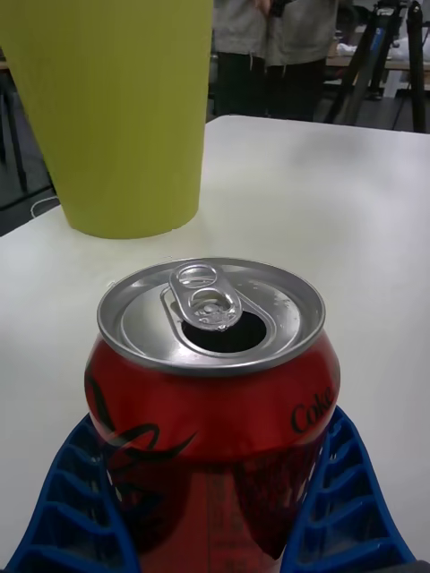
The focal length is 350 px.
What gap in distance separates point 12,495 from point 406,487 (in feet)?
0.654

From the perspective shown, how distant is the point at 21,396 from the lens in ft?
0.723

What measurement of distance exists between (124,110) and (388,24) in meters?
1.081

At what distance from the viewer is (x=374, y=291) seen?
309 millimetres

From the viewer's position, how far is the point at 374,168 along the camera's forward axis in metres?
0.558

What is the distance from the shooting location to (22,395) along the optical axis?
22.1 cm

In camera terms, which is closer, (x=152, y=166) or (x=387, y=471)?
(x=387, y=471)

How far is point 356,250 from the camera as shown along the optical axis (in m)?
0.362

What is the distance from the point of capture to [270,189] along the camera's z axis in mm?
489

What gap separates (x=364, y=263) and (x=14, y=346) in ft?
1.021

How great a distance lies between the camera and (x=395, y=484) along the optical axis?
0.592 ft

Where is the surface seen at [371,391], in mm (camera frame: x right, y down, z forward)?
(102, 67, 226)

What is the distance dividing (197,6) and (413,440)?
347mm

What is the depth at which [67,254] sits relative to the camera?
0.352m

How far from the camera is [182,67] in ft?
0.971

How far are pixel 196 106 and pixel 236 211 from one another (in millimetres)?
133

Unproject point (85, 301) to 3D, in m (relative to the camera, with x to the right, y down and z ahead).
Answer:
(-0.107, 0.011, 0.295)

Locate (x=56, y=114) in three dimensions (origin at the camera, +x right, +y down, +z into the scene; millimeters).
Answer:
(-133, -147, 295)

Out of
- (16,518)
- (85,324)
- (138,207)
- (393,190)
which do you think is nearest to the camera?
(16,518)

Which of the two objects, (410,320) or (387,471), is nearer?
(387,471)

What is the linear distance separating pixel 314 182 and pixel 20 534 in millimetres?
500

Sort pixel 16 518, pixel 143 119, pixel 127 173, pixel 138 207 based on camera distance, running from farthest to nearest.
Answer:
pixel 138 207, pixel 127 173, pixel 143 119, pixel 16 518

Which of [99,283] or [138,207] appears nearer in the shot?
[99,283]
